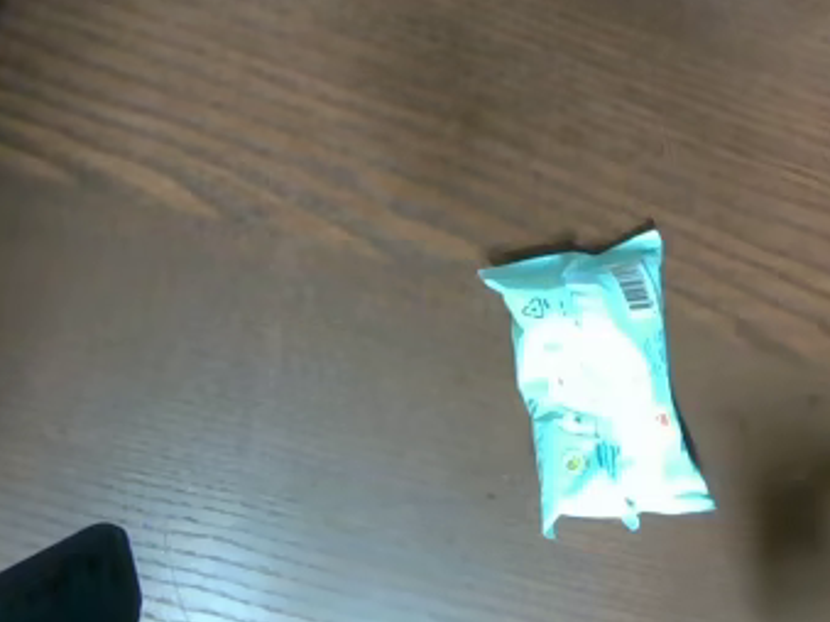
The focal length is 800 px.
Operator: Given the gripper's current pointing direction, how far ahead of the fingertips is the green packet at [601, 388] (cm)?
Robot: 21.1
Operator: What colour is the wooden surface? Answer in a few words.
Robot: Dark brown
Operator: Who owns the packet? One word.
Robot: Unknown
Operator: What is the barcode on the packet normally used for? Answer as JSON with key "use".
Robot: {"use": "scanning to identify the product"}
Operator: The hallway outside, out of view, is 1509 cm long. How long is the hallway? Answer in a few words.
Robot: 1509 cm
